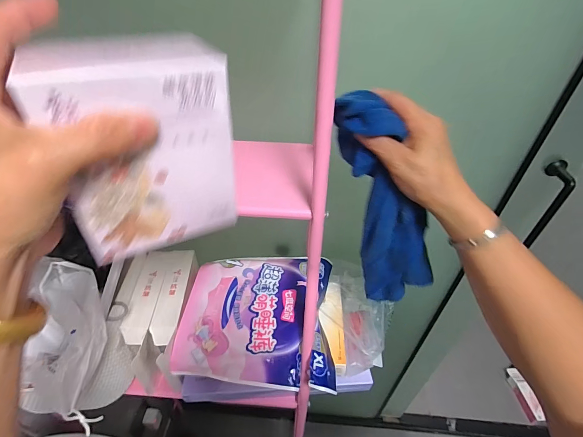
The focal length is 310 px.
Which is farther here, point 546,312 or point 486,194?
point 486,194

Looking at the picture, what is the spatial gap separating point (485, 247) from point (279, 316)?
1.002ft

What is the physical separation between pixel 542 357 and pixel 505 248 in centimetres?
9.1

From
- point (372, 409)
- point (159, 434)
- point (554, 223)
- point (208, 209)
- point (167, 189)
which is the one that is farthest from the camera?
point (554, 223)

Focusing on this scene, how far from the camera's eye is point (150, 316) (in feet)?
1.495

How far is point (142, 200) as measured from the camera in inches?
7.90

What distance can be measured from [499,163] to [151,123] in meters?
0.548

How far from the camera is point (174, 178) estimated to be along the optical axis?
20.4cm

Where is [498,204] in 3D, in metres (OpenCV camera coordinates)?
(0.351, -0.024, 0.520)

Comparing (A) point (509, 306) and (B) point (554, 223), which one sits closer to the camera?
(A) point (509, 306)

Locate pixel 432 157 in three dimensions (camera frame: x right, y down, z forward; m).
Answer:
(0.127, -0.054, 0.275)

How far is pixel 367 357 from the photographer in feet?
1.516

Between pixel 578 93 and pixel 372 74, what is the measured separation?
41.8 cm

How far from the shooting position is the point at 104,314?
1.238ft

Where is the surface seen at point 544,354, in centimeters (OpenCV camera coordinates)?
(20.6, 11.1, 25.0)

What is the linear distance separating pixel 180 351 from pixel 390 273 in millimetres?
312

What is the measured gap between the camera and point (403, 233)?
1.112ft

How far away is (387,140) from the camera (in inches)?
11.63

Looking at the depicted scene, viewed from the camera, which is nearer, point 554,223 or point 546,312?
point 546,312

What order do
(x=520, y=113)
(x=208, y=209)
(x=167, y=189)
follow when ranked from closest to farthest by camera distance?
(x=167, y=189) < (x=208, y=209) < (x=520, y=113)

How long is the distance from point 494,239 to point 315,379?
0.280 meters

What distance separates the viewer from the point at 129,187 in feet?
0.627

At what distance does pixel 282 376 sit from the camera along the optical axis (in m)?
0.425
